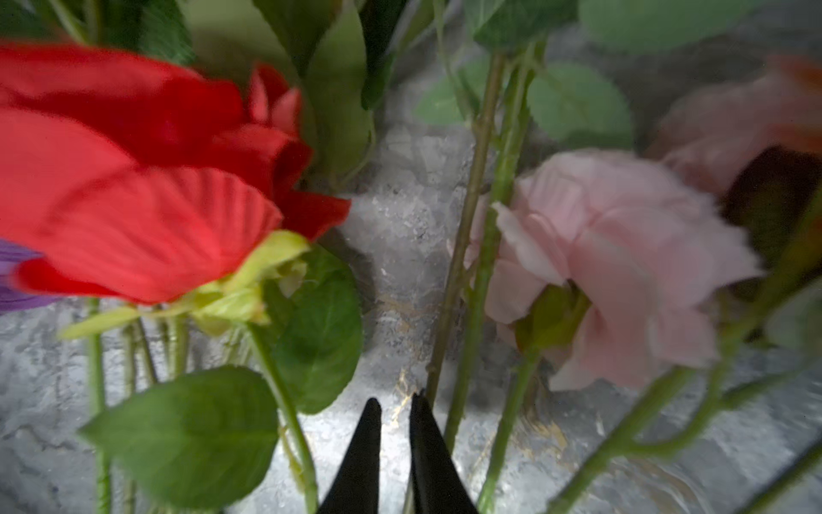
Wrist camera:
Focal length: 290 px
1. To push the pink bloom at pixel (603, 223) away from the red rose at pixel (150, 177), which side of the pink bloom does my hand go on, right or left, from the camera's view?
Left.
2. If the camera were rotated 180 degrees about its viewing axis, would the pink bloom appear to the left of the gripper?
Yes.
